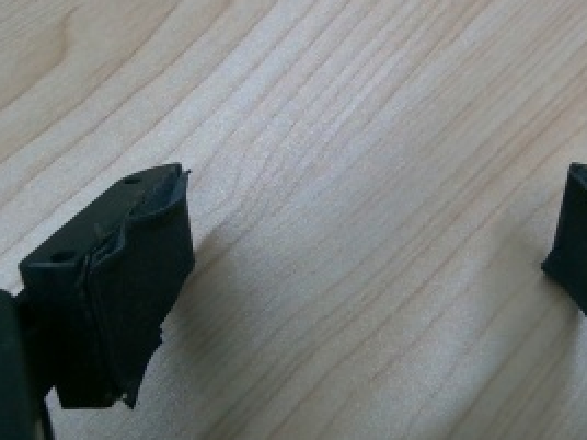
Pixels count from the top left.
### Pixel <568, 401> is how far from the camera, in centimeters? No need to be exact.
Pixel <568, 401> sits about 9 centimeters away.

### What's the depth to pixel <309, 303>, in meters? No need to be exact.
It's roughly 0.10 meters from the lens.

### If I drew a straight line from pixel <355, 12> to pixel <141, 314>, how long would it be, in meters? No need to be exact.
Estimated: 0.10 meters.

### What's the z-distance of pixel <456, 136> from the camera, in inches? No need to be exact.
Somewhere near 4 inches.

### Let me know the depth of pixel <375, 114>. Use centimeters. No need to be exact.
12 centimeters from the camera.

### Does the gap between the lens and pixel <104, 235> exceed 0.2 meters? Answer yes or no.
No.

